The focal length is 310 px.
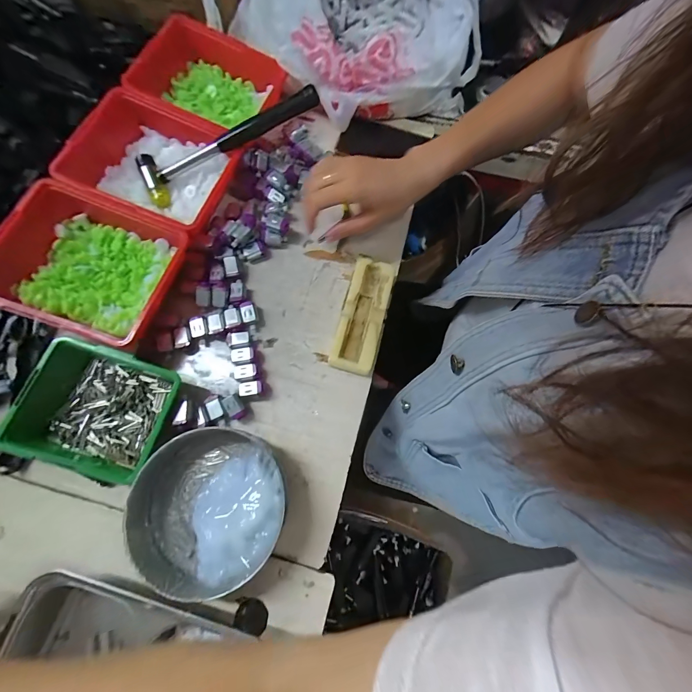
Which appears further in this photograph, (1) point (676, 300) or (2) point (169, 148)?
(2) point (169, 148)

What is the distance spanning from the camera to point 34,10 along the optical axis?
1.438ft

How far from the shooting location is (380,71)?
40.0cm

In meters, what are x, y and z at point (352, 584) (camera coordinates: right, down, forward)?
(0.012, 0.487, 0.627)

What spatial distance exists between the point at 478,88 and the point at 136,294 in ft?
1.995

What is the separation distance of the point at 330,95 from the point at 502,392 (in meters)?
0.465

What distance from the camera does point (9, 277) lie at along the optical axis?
1.089ft

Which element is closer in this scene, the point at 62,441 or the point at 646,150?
the point at 646,150

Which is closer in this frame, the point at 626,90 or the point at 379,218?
the point at 626,90

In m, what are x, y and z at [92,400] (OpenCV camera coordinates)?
(-0.260, 0.056, 0.315)

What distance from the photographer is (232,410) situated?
326mm

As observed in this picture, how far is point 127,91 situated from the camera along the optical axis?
0.370 m

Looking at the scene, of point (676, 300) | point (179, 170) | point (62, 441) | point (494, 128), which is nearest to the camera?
point (676, 300)

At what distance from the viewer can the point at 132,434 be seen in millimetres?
308

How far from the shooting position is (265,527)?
300 millimetres

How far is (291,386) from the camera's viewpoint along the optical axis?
350 mm

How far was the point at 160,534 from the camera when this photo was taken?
31.1 cm

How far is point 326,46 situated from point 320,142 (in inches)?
4.15

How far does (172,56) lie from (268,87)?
5.63 inches

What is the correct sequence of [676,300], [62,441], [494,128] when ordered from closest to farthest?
[676,300]
[62,441]
[494,128]

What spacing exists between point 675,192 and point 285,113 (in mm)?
377

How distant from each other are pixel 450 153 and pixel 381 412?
407mm

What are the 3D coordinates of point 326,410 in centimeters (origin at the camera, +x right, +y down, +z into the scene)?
(-2.2, 7.2, 34.2)
